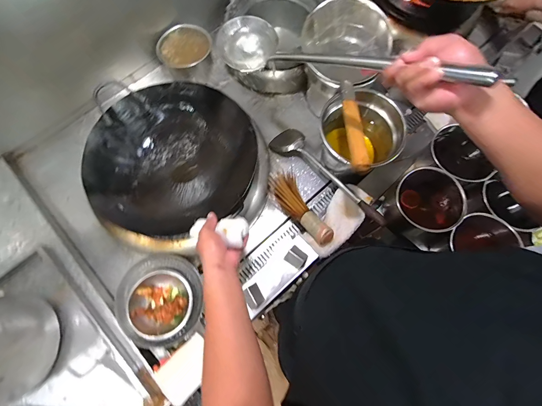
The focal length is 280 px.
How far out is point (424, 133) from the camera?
2.918ft

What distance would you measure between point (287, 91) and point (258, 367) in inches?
34.39

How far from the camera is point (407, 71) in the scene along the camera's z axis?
1.277 feet

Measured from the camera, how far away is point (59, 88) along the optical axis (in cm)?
89.6

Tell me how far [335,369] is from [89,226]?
0.892 metres

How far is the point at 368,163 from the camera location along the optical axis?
1.831 feet

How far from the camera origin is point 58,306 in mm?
726

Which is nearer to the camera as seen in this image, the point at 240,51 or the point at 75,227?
the point at 240,51

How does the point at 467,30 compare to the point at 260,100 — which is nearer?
the point at 260,100

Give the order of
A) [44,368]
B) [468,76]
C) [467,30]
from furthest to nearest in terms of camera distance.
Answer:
[467,30], [44,368], [468,76]

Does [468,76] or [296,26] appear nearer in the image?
[468,76]

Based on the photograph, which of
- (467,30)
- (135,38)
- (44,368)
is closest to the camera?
(44,368)

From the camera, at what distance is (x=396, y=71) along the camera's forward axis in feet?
1.315

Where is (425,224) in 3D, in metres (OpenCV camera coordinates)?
(0.416, 0.057, 0.745)

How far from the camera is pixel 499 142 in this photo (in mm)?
388

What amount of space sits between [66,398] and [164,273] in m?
0.365

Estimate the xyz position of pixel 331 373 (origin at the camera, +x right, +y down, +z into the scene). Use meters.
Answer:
(0.068, 0.190, 0.307)

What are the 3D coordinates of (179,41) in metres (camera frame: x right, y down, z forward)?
(-0.305, -0.539, 0.920)

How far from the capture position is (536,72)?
1006 mm

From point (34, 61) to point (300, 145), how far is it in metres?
0.826

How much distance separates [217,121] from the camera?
0.745 m

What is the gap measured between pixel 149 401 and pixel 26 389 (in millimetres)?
294

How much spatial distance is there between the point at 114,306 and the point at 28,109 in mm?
681
